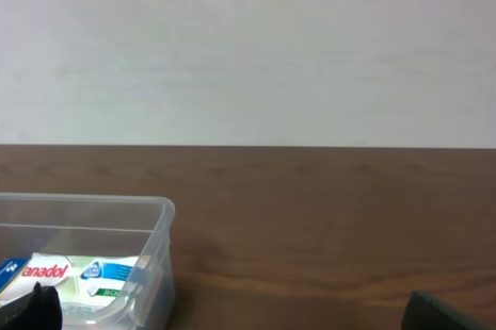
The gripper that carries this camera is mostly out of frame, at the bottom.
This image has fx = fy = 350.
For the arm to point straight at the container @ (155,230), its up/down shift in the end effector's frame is 0.065 m down.
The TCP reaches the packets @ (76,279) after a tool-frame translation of 0.123 m left, 0.106 m down and 0.145 m forward.
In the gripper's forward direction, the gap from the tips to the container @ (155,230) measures 0.152 m.
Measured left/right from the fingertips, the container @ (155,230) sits 0.058 m left.
